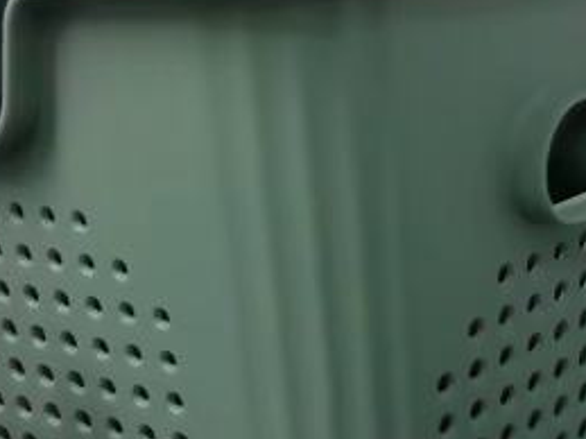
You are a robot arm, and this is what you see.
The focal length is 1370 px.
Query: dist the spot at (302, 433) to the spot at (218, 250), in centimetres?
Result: around 4.5 centimetres
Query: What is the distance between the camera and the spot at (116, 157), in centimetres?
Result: around 29.7 centimetres
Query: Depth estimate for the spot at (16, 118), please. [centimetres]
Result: around 30.3 centimetres
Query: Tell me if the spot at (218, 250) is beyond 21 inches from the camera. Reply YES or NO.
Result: NO
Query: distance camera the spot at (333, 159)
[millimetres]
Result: around 276 millimetres
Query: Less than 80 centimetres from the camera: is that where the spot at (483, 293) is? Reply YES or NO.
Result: YES
